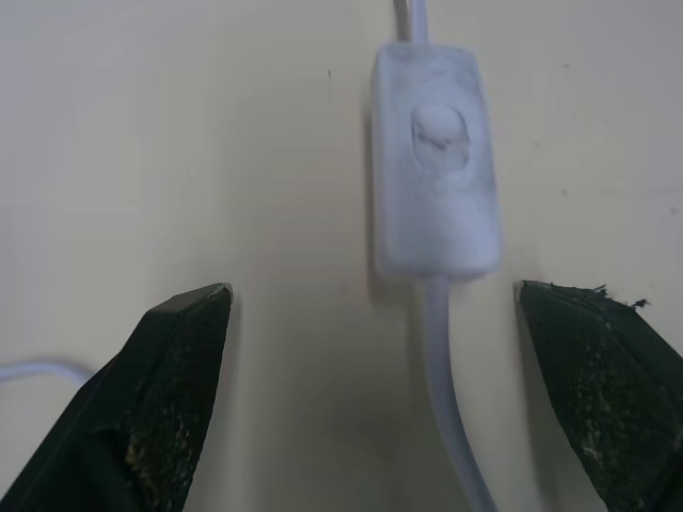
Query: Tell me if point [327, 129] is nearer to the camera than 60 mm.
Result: nope
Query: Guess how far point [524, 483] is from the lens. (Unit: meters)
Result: That's 0.090 m.
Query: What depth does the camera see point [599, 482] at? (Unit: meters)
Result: The depth is 0.071 m.
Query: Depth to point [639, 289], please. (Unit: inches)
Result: That's 4.0 in.
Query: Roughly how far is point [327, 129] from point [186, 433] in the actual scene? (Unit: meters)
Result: approx 0.084 m
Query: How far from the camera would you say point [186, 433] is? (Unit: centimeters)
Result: I'd say 7.2 cm.
